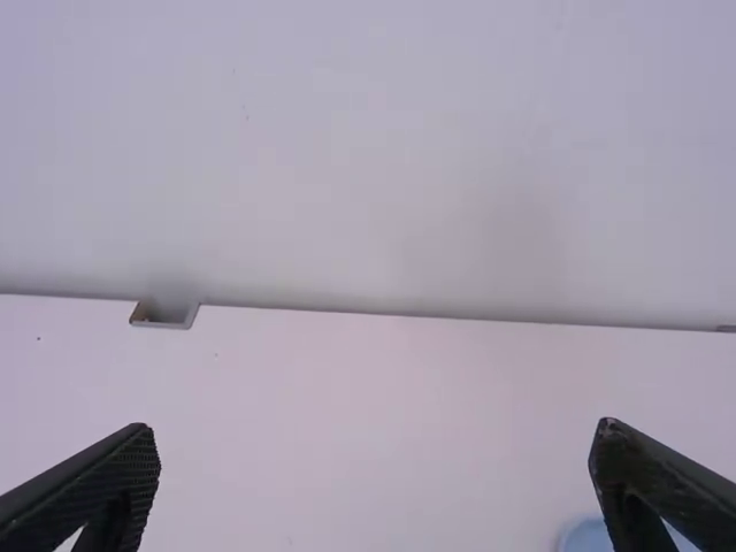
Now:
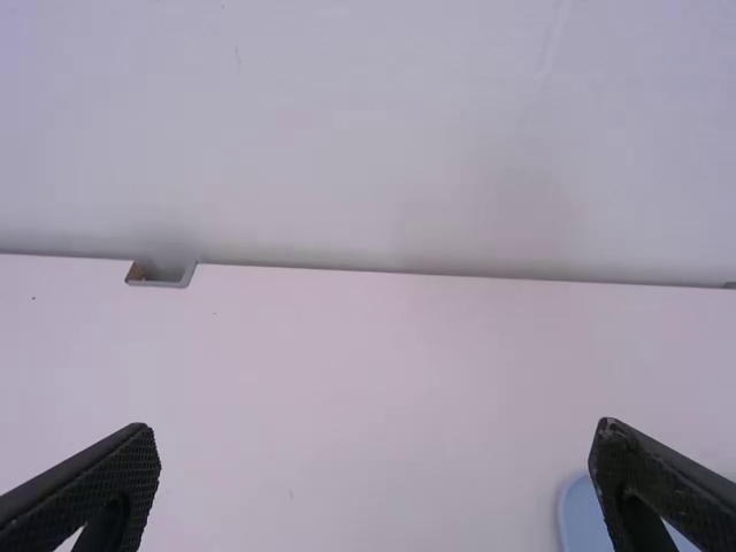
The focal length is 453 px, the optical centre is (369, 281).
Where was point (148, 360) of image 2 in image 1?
[150, 402]
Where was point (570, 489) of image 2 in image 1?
[572, 534]
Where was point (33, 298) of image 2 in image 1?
[37, 339]
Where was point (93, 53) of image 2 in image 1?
[110, 109]
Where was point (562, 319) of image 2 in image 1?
[560, 360]
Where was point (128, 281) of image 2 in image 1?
[131, 321]
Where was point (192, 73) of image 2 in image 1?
[202, 126]
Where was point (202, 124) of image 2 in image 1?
[210, 173]
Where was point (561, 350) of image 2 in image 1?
[559, 391]
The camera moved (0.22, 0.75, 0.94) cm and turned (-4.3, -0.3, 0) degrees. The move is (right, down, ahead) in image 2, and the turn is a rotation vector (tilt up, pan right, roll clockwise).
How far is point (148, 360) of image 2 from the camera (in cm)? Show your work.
Match in image 1: (150, 402)
Lens distortion: small
Corrected for the turn = (150, 402) rotated by (4.3, 0.3, 0) degrees = (157, 366)
Disparity in x = 157 − 148 = 9 px, too small to triangulate
Depth ≈ 38.6 cm
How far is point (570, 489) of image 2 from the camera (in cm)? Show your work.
Match in image 1: (572, 534)
Lens distortion: small
Corrected for the turn = (572, 534) rotated by (4.3, 0.3, 0) degrees = (567, 492)
Disparity in x = 567 − 570 = -3 px, too small to triangulate
Depth ≈ 31.5 cm
